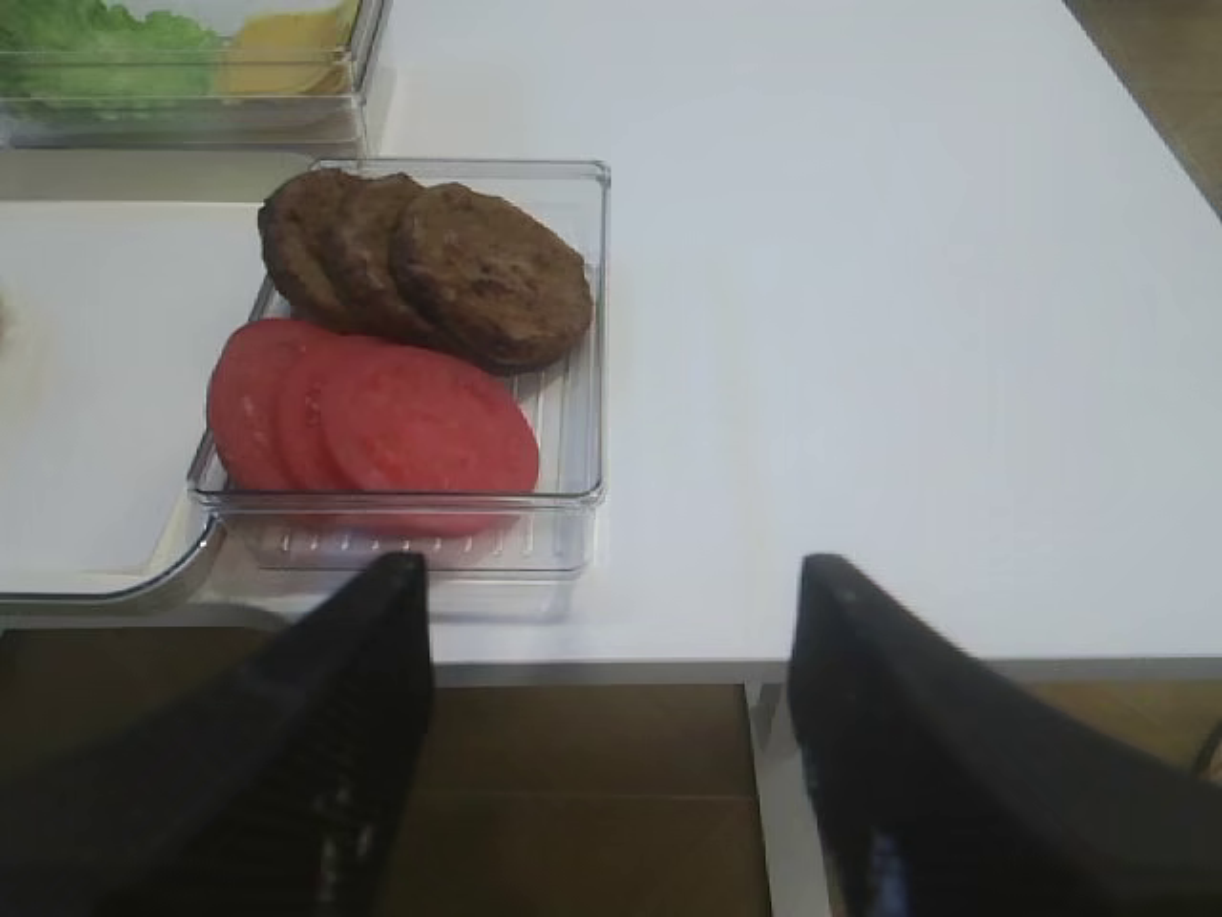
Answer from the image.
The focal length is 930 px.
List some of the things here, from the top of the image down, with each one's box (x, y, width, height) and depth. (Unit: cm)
1. clear plastic container: [0, 0, 391, 157]; 47.4 cm
2. green lettuce: [0, 0, 221, 101]; 47.8 cm
3. yellow cheese slice: [216, 0, 143, 96]; 48.0 cm
4. white tray: [0, 153, 300, 458]; 43.2 cm
5. clear plastic container: [189, 159, 420, 420]; 34.5 cm
6. brown burger patty: [258, 168, 105, 163]; 37.0 cm
7. brown burger patty: [325, 174, 114, 172]; 36.4 cm
8. brown burger patty: [390, 183, 204, 190]; 38.5 cm
9. red tomato slice: [206, 319, 126, 170]; 32.3 cm
10. red tomato slice: [275, 336, 113, 155]; 31.1 cm
11. red tomato slice: [319, 348, 219, 189]; 33.2 cm

